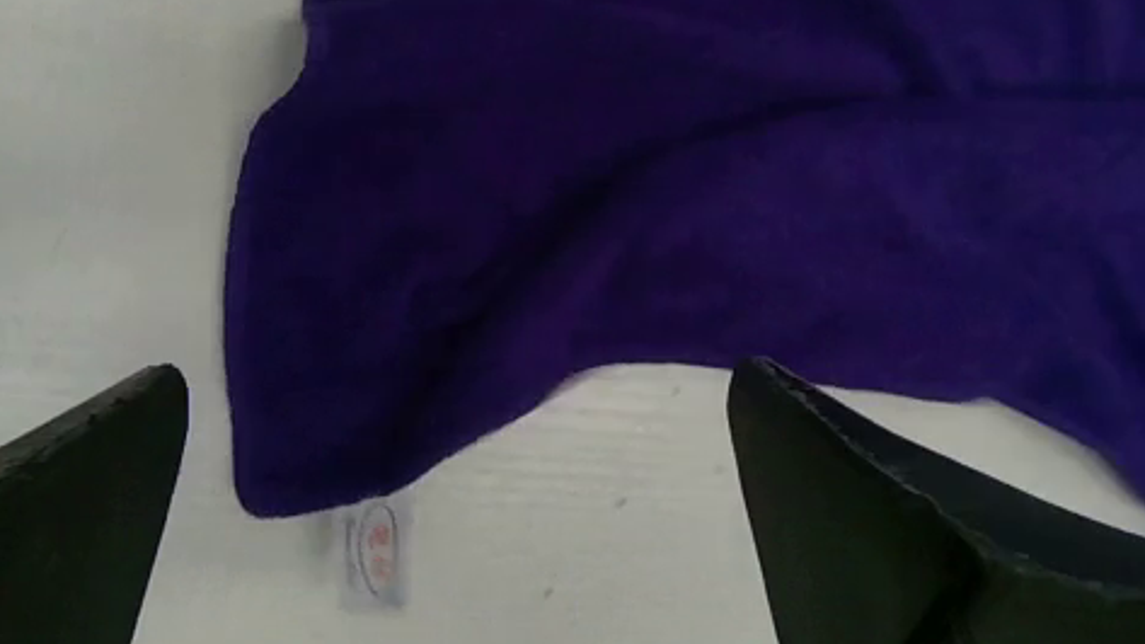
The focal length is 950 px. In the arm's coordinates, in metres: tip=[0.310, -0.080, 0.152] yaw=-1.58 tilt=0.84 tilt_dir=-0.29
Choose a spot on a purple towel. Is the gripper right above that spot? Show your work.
Purple towel: at (715, 61)
Going straight down, the gripper lands at: (338, 285)
Gap right in the image ~ 0.120 m
Gap up in the image ~ 0.070 m
Image right, in the arm's axes = (cos(yaw), sin(yaw)) = (cos(-1.58), sin(-1.58)) = (-0.009, -1.000)
Image up, in the arm's axes = (-sin(yaw), cos(yaw)) = (1.000, -0.009)
Move = gap right * image right + gap up * image up = 0.120 * (-0.009, -1.000) + 0.070 * (1.000, -0.009) = (0.069, -0.121) m
New position = tip + move = (0.310, -0.080) + (0.069, -0.121) = (0.379, -0.201) m
Length of the move = sqrt(0.069**2 + (-0.121)**2) = 0.139 m
Lined up (within 0.02 m)? 0.139 >= 0.02, so no
